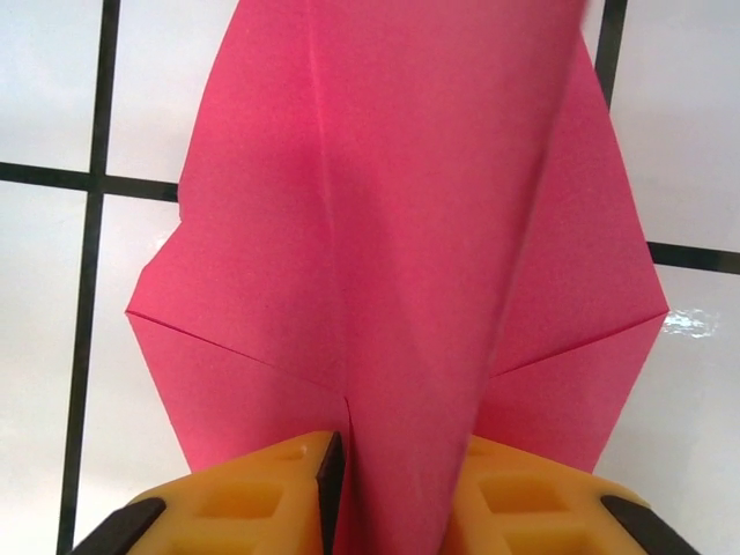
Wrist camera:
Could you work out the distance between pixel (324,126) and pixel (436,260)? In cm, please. 3.5 cm
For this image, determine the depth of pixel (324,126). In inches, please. 3.3 in
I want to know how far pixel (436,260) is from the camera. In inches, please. 2.8 in
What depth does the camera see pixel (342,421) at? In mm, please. 88 mm
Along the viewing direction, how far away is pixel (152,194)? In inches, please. 3.7 in
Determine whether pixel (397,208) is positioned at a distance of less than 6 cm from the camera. no
